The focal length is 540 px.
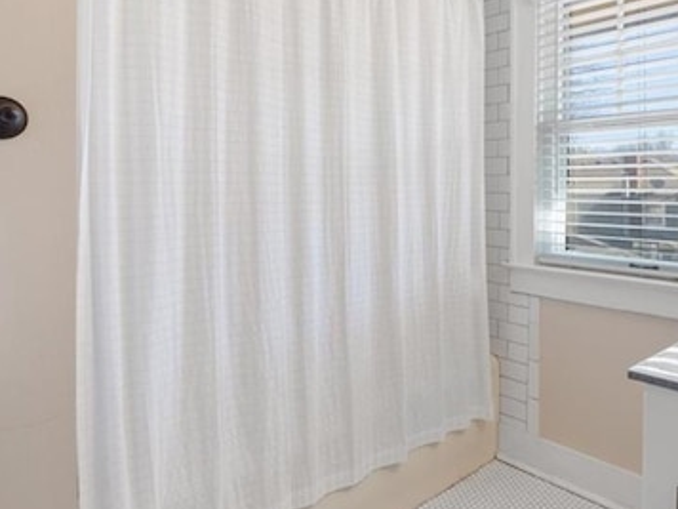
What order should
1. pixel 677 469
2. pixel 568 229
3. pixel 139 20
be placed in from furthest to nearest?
pixel 568 229, pixel 139 20, pixel 677 469

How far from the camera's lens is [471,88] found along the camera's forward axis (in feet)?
6.90

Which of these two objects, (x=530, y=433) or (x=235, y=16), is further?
(x=530, y=433)

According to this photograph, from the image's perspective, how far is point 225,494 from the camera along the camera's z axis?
1.62 m

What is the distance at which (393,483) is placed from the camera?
2.02m

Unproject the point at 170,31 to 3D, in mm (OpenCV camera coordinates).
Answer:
(-409, -562, 1414)

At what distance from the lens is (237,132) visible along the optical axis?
156 cm

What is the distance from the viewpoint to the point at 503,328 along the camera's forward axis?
2.34 metres

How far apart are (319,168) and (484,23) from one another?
1132 mm

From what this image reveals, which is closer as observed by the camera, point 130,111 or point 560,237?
point 130,111

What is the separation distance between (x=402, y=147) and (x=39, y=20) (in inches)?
47.8

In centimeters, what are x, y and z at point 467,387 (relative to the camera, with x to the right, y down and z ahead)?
(54, 54, 221)

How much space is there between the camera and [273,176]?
1.62 meters

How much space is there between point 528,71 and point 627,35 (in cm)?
43

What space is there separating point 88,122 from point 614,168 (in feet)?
5.50

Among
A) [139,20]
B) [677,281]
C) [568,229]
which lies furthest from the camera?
[568,229]

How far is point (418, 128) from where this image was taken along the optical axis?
196cm

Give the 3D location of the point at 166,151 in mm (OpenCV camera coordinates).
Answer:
(-414, -261, 1430)

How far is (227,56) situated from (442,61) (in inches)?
33.9

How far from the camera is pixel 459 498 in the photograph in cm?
214

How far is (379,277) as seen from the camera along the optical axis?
6.26ft

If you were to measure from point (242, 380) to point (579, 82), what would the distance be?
1.59 metres

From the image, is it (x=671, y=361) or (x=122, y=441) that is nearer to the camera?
(x=671, y=361)
